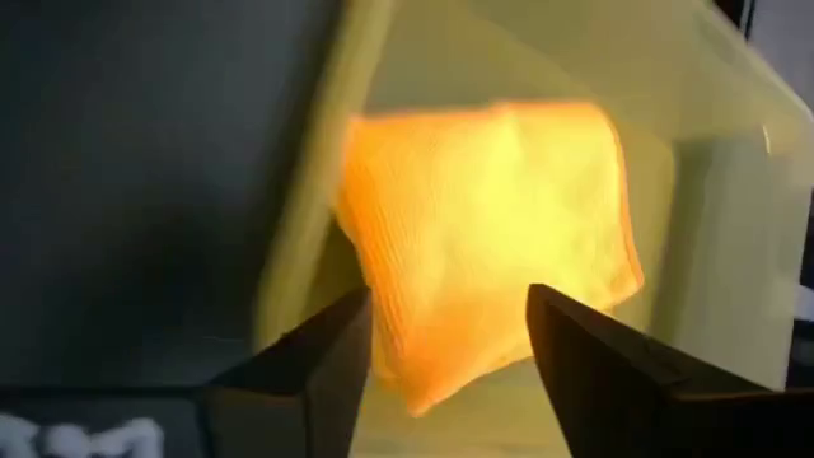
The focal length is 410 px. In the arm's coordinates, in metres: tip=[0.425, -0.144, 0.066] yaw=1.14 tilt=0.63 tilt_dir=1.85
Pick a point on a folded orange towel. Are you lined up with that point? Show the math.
Folded orange towel: at (490, 242)
Going straight down, the gripper lands at: (402, 291)
Error right in the picture: about 0.036 m
Error up in the picture: about 0.017 m
Picture right, in the arm's axes = (cos(yaw), sin(yaw)) = (cos(1.14), sin(1.14)) = (0.418, 0.909)
Picture up, in the arm's axes = (-sin(yaw), cos(yaw)) = (-0.909, 0.418)
Move = error right * picture right + error up * picture up = 0.036 * (0.418, 0.909) + 0.017 * (-0.909, 0.418) = (0.000, 0.040) m
Goal = tip + move = (0.425, -0.144) + (0.000, 0.040) = (0.425, -0.104) m
Distance to move = sqrt(0.000^2 + 0.040^2) = 0.040 m
Lined up (within 0.02 m)? 0.040 >= 0.02, so no
